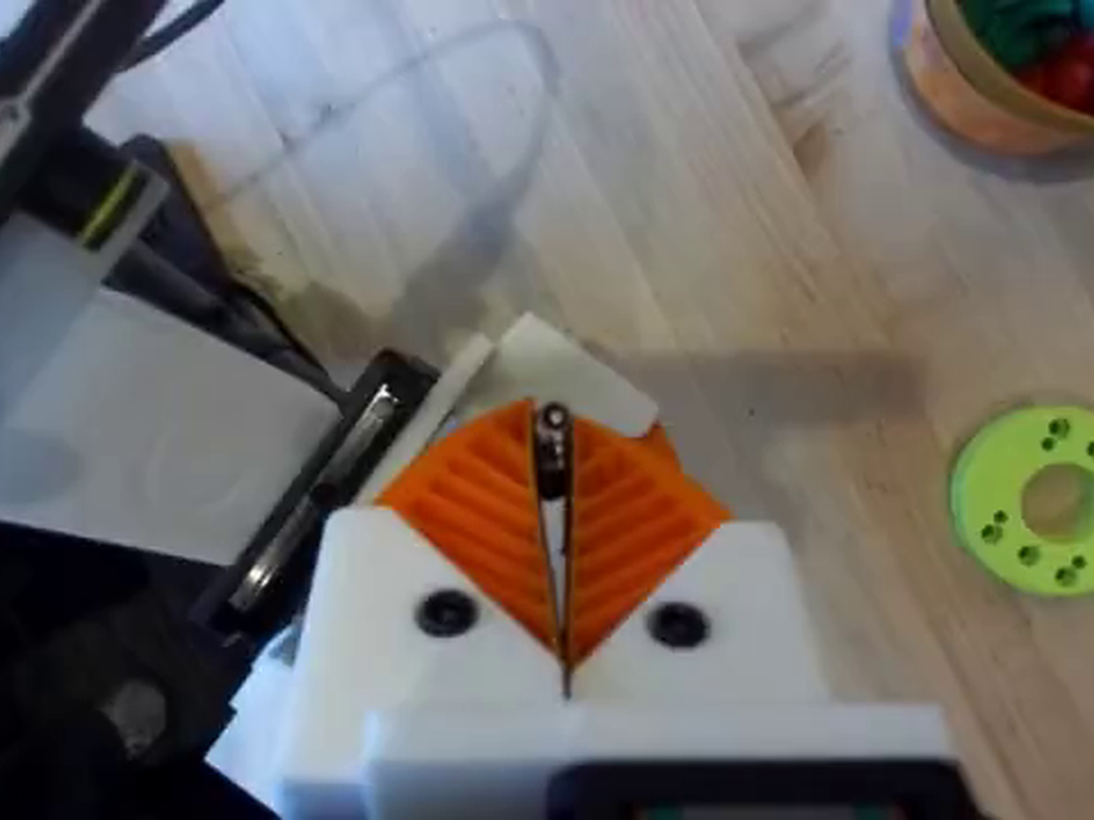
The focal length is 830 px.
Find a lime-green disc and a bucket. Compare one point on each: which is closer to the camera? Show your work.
Lime-green disc: pixel (1072, 561), depth ~ 39.2 cm
Bucket: pixel (972, 92), depth ~ 33.1 cm
Comparison: 33.1 < 39.2
Closer to the camera: bucket
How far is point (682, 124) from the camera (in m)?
0.416
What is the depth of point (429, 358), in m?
0.437
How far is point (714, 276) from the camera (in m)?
0.417
